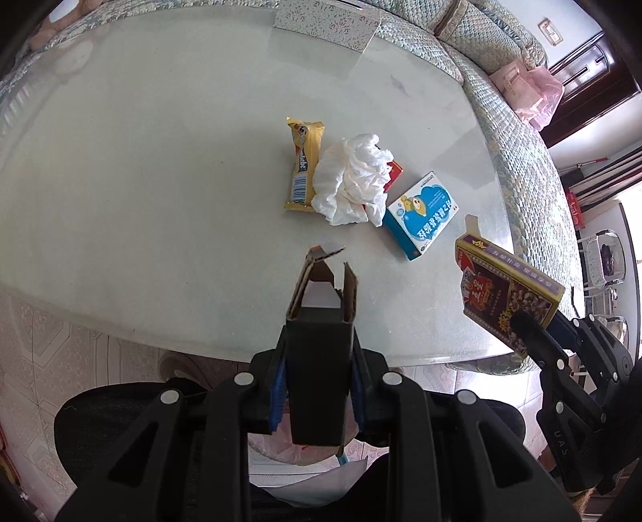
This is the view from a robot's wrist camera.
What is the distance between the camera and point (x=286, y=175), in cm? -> 23.3
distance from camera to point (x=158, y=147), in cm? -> 19.8
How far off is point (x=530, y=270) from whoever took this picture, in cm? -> 11.4
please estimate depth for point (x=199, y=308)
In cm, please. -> 18.7
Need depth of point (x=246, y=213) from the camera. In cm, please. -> 21.4
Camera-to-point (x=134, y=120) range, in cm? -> 19.2
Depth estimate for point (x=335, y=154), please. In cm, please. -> 18.9
